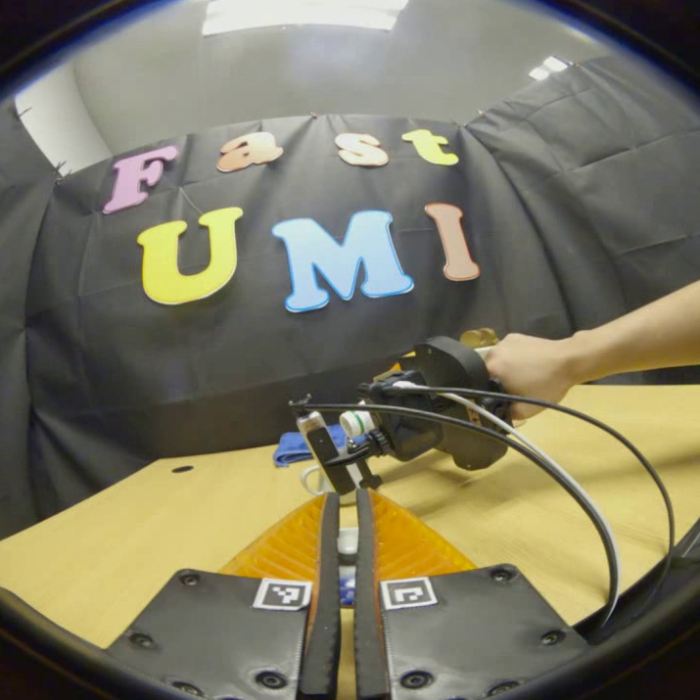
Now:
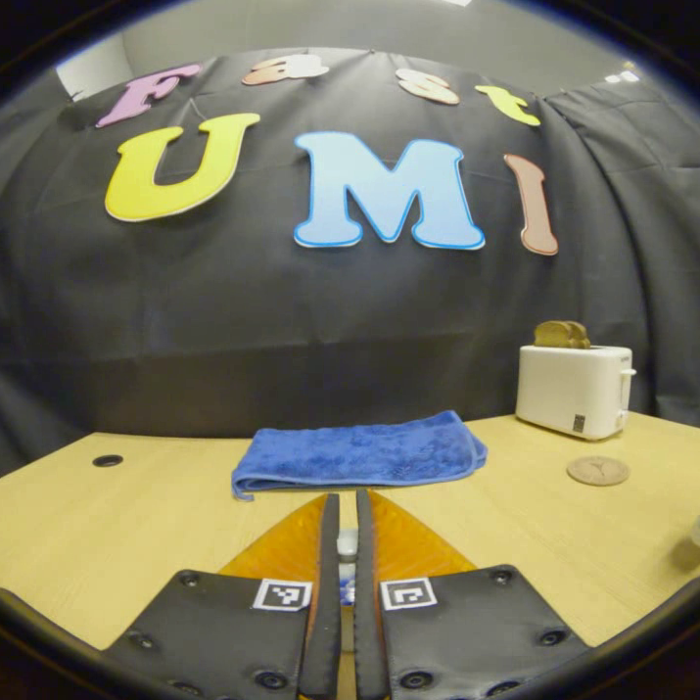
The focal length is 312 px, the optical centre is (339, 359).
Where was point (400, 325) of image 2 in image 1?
[365, 353]
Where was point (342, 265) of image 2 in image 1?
[320, 320]
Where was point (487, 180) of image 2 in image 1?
[412, 234]
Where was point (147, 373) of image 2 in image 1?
[200, 408]
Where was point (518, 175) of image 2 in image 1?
[438, 221]
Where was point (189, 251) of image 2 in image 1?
[217, 322]
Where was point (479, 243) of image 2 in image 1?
[409, 287]
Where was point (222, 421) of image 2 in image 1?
[258, 434]
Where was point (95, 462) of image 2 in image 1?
[173, 471]
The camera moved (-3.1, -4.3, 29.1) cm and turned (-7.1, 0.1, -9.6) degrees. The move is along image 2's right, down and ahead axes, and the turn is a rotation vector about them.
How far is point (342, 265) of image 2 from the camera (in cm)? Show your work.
In image 1: (320, 320)
Lens distortion: too large to triangulate
Depth: about 53.9 cm
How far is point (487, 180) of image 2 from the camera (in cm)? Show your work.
In image 1: (412, 234)
Lens distortion: too large to triangulate
Depth: about 56.2 cm
